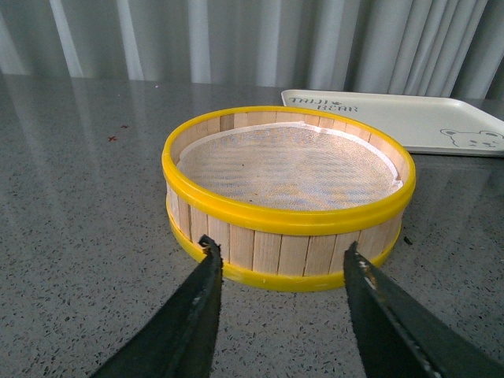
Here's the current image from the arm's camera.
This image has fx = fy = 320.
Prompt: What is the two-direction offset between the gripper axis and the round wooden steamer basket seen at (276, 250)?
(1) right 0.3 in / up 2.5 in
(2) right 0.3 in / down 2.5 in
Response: 2

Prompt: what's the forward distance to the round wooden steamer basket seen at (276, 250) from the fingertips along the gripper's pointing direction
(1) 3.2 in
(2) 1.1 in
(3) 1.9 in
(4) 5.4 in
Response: 1

